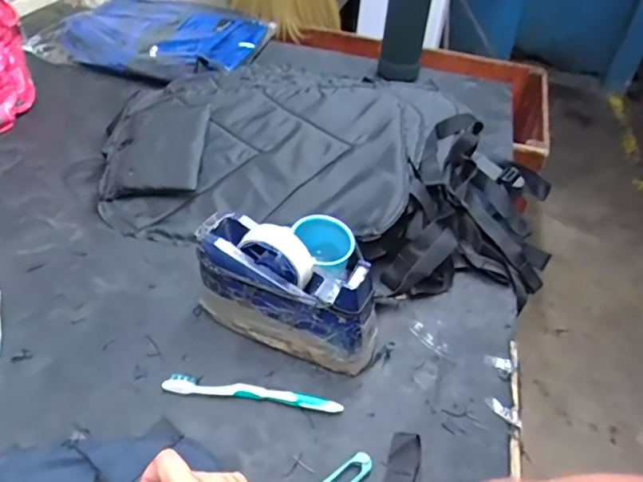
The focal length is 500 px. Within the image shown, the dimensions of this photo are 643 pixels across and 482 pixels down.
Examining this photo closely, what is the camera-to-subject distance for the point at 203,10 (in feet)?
3.992

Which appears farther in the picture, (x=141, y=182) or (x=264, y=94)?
(x=264, y=94)

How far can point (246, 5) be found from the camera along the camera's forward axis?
6.015 ft

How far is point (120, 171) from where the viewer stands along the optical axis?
0.710 metres

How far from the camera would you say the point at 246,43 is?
1136mm

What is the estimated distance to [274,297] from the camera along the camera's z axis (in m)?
0.513

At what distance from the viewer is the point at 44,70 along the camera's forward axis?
1.017m

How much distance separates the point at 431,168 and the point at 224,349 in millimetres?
360

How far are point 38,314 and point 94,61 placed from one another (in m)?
0.681

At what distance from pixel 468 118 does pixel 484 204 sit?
0.502 ft

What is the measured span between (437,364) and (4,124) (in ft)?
2.632

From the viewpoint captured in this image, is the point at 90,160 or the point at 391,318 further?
the point at 90,160

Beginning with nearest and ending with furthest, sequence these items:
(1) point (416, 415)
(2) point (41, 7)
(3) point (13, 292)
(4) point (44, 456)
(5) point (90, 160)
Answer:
1. (4) point (44, 456)
2. (1) point (416, 415)
3. (3) point (13, 292)
4. (5) point (90, 160)
5. (2) point (41, 7)

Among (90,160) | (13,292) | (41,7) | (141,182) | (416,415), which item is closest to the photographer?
(416,415)

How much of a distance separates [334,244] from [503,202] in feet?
0.952

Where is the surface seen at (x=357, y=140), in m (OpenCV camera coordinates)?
(0.051, -0.144, 0.707)

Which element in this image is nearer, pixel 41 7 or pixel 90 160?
pixel 90 160

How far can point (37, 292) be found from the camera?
590mm

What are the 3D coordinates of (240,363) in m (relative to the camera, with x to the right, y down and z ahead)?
(-0.088, 0.133, 0.540)

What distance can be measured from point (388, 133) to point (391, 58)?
47.6 cm

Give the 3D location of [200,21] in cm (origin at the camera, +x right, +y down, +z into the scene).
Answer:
(-29.1, -52.9, 119.6)

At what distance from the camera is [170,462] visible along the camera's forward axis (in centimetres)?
37.8

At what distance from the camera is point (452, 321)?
600 millimetres
